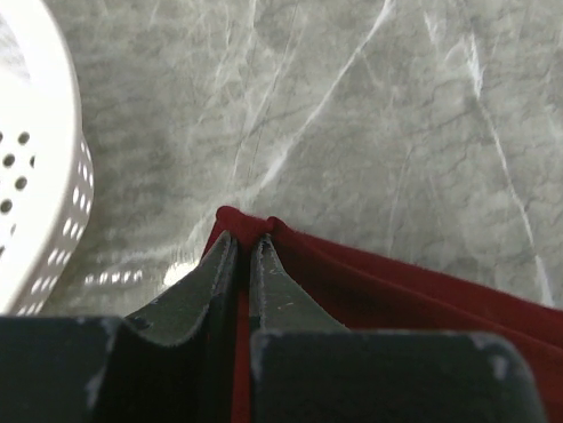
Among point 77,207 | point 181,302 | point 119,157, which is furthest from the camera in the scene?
point 119,157

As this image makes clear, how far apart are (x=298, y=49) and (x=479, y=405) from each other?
0.669 ft

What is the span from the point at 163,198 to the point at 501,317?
0.166m

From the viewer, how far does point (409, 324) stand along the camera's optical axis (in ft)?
0.688

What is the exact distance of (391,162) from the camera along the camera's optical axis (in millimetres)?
209

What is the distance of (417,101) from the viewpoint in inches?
8.38

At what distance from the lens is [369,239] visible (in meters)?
0.204

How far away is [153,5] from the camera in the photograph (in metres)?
0.213

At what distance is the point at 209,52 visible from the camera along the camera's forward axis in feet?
0.693

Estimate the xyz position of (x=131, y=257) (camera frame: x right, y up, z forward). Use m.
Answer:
(-0.067, -0.021, 0.199)

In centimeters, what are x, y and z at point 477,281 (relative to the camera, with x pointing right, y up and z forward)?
(8.8, -3.1, 20.4)

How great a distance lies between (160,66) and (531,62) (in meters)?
0.180

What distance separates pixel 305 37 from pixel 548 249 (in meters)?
0.150

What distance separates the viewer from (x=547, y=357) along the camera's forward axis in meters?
0.218

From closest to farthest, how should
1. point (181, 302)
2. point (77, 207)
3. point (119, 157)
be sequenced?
point (181, 302) < point (77, 207) < point (119, 157)

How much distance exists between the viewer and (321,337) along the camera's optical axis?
3.4 centimetres

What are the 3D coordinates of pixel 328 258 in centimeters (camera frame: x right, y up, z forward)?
(2.1, -2.1, 20.5)

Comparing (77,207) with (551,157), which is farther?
(551,157)

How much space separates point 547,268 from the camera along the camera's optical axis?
0.676ft

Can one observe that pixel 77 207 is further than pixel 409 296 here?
No

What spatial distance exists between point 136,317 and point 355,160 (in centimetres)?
15.0

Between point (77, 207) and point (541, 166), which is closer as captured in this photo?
point (77, 207)

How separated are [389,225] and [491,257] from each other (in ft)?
0.157
